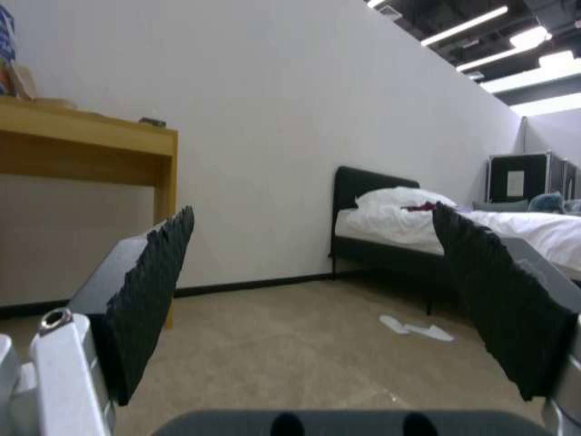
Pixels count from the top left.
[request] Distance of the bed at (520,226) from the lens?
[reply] Around 1.61 m
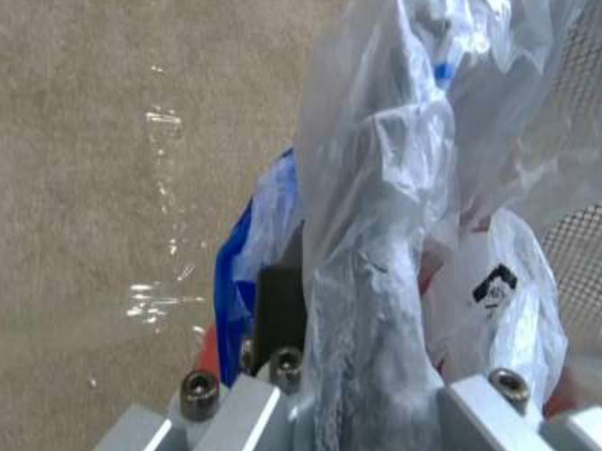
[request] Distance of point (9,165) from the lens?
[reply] Around 0.43 m
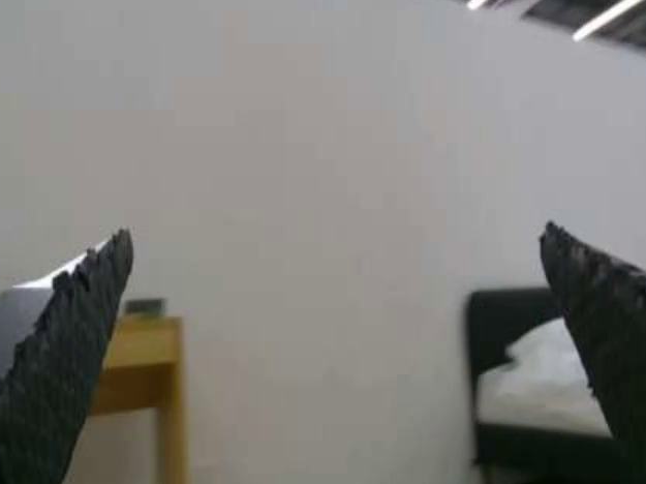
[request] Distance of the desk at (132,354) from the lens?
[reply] Around 1.50 m
